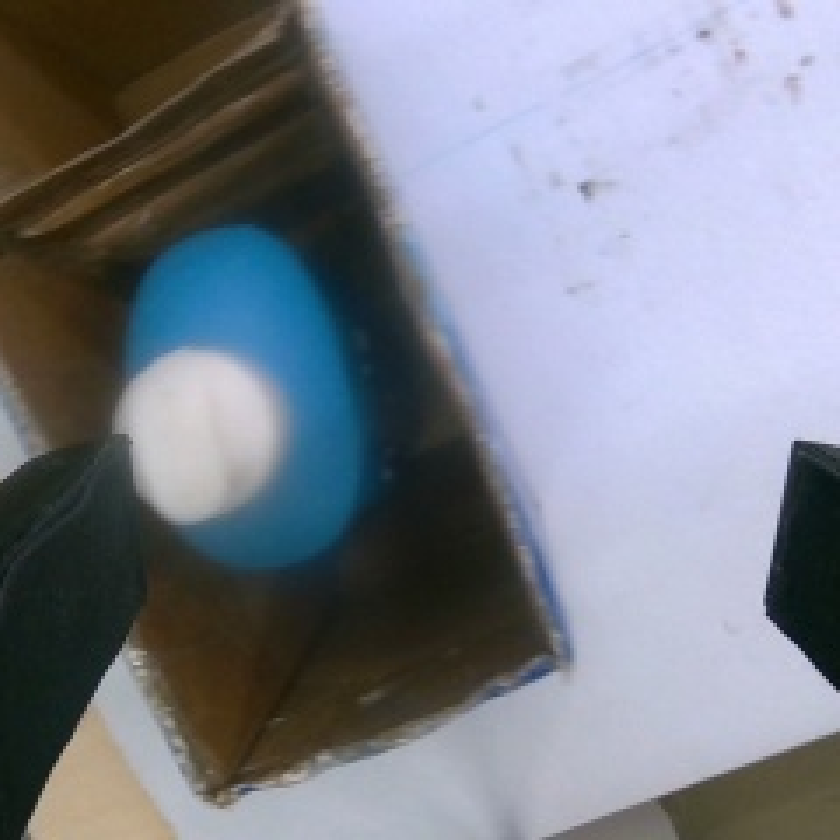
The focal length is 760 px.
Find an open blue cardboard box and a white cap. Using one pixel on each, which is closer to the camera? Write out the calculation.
Open blue cardboard box: at (460, 509), depth ≈ 32.7 cm
White cap: at (201, 435), depth ≈ 13.7 cm
Comparison: 13.7 < 32.7
Closer to the camera: white cap
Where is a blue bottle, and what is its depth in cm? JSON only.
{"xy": [313, 400], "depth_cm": 16.8}
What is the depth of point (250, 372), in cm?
15.0
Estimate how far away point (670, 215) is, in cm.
31.6
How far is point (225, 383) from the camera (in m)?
0.142
